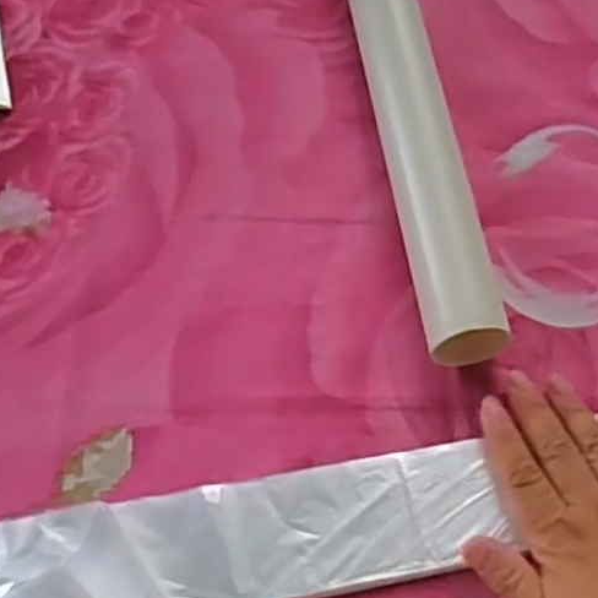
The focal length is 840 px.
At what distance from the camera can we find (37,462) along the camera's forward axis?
39.7 cm

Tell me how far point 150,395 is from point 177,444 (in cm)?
2.8

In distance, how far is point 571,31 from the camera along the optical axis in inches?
19.65

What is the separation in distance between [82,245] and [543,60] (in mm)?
282

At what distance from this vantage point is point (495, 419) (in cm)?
38.0

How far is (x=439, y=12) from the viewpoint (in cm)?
50.8

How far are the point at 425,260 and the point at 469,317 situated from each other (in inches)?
1.48

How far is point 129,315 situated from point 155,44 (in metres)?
0.18

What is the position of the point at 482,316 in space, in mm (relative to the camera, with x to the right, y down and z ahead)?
(87, 9, 389)

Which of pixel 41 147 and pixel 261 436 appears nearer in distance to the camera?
pixel 261 436

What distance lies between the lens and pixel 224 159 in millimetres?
473

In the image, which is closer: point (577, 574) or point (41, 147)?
point (577, 574)

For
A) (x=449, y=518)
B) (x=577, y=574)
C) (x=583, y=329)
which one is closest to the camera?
(x=577, y=574)

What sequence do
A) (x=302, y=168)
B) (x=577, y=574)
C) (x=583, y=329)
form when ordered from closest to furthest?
(x=577, y=574) → (x=583, y=329) → (x=302, y=168)

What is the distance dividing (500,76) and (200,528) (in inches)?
11.99

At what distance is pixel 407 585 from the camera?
0.36m

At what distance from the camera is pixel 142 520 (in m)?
0.36

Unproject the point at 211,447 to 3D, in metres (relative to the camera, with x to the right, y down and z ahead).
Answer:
(-0.039, 0.069, 0.399)

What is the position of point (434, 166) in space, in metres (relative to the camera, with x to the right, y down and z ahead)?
(0.070, -0.068, 0.428)

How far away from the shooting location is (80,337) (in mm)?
427

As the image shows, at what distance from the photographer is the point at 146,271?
445 mm

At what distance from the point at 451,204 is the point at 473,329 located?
7.1 centimetres

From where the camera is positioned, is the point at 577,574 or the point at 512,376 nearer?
the point at 577,574
